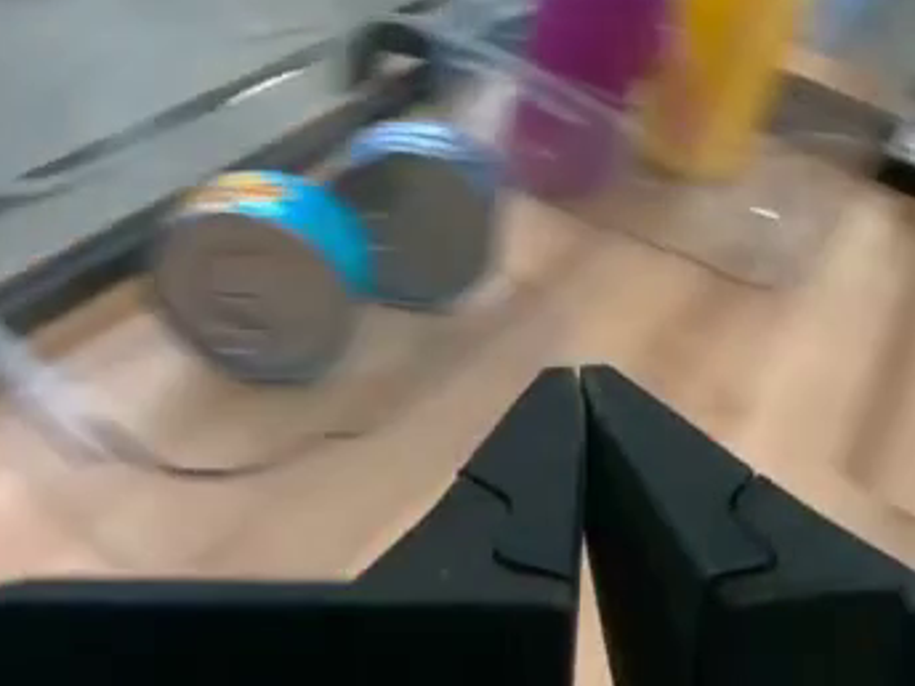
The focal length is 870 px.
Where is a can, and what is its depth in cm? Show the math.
Location: (261, 264)
Edges: (161, 244), (354, 304)
Span in pixels = sqrt((354 - 161)^2 + (304 - 244)^2) = 202 px
Real span ≈ 7.8 cm
Distance = focal length * real span / span in pixels = 870 * 7.8 / 202 = 33.6 cm
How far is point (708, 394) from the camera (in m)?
0.412
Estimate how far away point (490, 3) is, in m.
0.493
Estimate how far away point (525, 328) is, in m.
0.427
